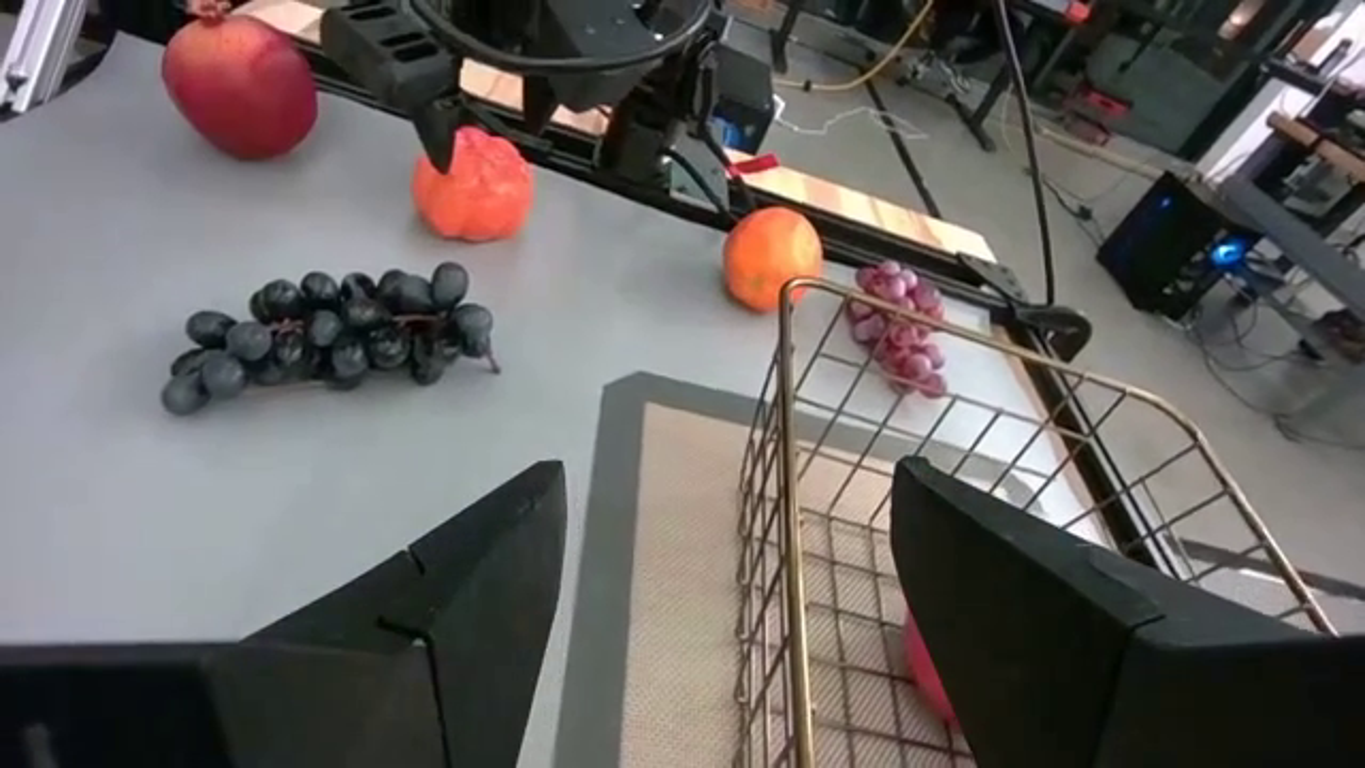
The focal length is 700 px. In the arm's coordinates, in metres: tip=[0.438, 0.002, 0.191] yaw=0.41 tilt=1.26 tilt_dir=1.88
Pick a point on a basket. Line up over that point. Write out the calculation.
Basket: pixel (837, 711)
Going straight down, the gripper lands: below the image
Error right in the image ≈ 0.124 m
Error up in the image ≈ 0.069 m
Image right, in the arm's axes = (cos(yaw), sin(yaw)) = (cos(0.41), sin(0.41)) = (0.917, 0.399)
Image up, in the arm's axes = (-sin(yaw), cos(yaw)) = (-0.399, 0.917)
Move = error right × image right + error up × image up = 0.124 × (0.917, 0.399) + 0.069 × (-0.399, 0.917) = (0.086, 0.113) m
Goal = tip + move = (0.438, 0.002) + (0.086, 0.113) = (0.524, 0.115) m
Distance to move = √(0.086² + 0.113²) = 0.142 m
Lined up to begin with (within 0.02 m)? 0.142 ≥ 0.02, so no
